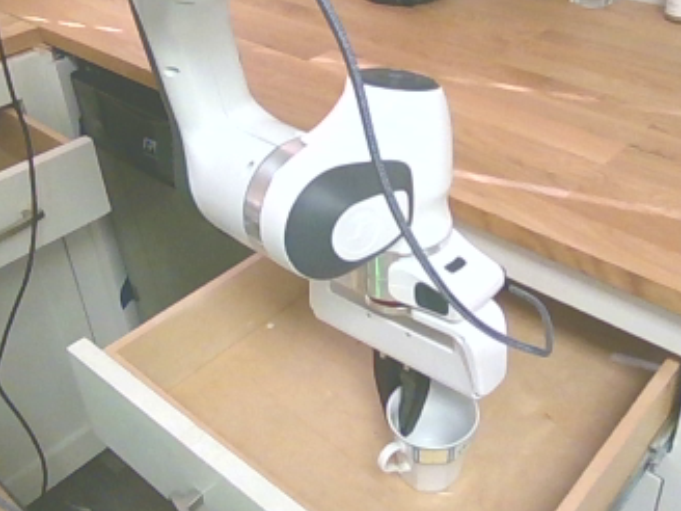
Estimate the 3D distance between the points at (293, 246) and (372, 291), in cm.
13.0
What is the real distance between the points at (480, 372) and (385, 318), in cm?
10.1
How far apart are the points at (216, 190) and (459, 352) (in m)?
0.228
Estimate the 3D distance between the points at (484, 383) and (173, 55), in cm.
34.1
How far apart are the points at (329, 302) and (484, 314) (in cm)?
16.5
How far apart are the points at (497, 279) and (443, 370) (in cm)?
9.0
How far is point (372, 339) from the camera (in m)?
0.711
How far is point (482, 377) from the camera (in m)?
0.634
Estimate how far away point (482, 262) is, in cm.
65.0
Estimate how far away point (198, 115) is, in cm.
58.4
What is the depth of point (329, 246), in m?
0.539
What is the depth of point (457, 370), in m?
0.649
